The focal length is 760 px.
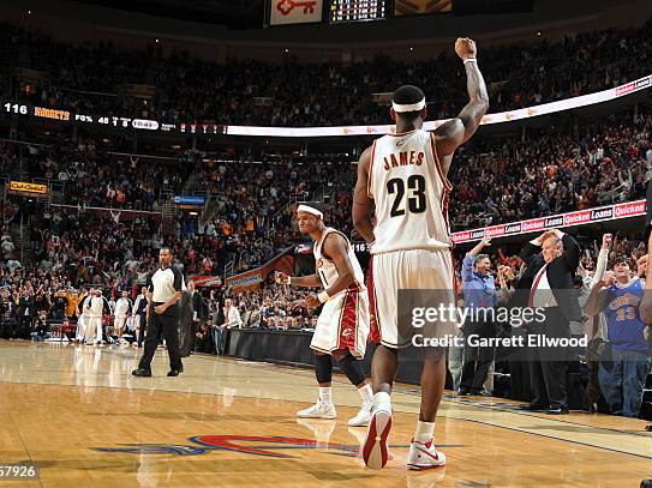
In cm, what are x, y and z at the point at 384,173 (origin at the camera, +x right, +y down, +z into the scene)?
(35, -42, 450)

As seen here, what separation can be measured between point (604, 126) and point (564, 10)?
320 inches

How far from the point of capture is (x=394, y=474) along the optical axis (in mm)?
3929

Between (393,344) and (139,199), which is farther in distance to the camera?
(139,199)

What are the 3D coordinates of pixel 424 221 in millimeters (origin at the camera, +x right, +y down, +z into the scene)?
(563, -131, 4336)

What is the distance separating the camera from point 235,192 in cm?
3731

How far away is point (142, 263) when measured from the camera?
3132cm

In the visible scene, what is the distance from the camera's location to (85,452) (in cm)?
407

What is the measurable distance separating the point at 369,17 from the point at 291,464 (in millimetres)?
23049

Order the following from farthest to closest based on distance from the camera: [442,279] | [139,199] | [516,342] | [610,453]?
[139,199] > [516,342] > [610,453] > [442,279]

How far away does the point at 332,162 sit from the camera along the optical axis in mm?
39061

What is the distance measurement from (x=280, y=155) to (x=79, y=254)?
43.3 feet

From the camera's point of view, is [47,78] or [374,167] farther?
[47,78]

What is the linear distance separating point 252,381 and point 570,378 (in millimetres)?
4472

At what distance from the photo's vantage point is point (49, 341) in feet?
80.2

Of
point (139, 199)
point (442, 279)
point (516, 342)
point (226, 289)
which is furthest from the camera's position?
point (139, 199)

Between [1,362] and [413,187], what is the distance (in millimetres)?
9946

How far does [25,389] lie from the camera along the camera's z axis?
26.1ft

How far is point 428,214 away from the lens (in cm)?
435

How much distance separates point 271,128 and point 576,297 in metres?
31.0

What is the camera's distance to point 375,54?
136ft

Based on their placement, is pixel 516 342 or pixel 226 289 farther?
pixel 226 289

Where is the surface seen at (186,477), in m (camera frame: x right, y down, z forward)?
(-0.64, 1.08, 3.49)
